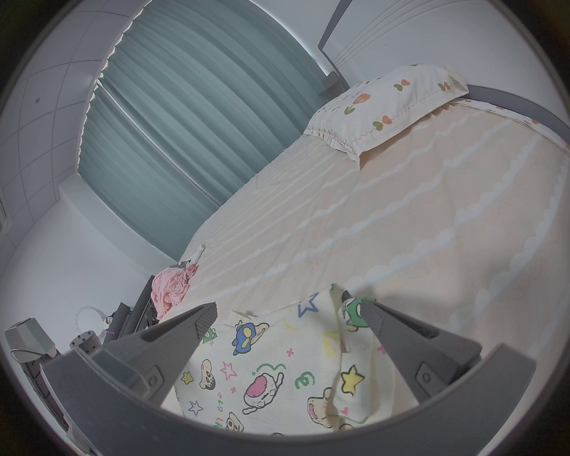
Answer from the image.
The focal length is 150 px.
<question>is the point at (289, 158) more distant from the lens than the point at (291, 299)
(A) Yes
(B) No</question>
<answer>A</answer>
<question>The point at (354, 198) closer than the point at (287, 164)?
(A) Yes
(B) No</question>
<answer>A</answer>
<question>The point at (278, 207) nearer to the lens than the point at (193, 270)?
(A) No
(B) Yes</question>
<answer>B</answer>
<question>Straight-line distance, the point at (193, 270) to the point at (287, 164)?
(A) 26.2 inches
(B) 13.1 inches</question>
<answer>A</answer>
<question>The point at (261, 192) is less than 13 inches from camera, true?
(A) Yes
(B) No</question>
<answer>B</answer>
